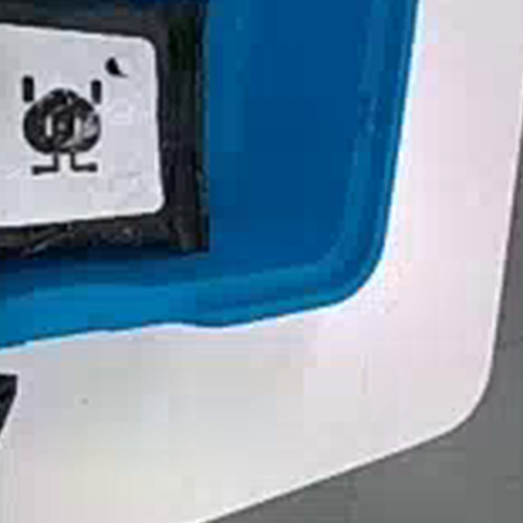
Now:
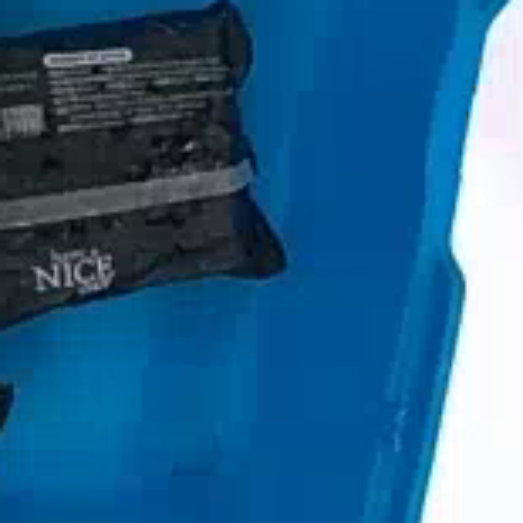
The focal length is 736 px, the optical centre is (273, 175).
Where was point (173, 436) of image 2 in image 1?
hidden
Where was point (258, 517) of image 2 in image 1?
[260, 212]
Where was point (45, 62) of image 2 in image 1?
moved
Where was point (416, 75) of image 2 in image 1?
out of view
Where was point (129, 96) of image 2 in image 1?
moved
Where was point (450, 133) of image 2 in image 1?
out of view
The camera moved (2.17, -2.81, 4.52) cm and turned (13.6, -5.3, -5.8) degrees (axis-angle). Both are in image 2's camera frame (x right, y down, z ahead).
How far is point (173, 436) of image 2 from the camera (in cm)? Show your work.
Match in image 1: hidden, so can't triangulate
Depth by eye ≈ 25.5 cm
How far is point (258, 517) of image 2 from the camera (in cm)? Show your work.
Match in image 1: (260, 212)
Lens distortion: small
Corrected for the turn = (260, 212) rotated by (-13.6, 5.3, 5.8) degrees = (316, 395)
Parallax in y = 395 - 517 = -122 px
Pixels from centre = 395 - 175 = 220 px
Depth = (focal length * move down - pixels from centre * move ahead) / parallax = (736 * (-2.81) - 220 * 4.52) / (-122) = (-2068.16 - 994.4) / (-122) = -3062.56 / (-122) = 25.1 cm
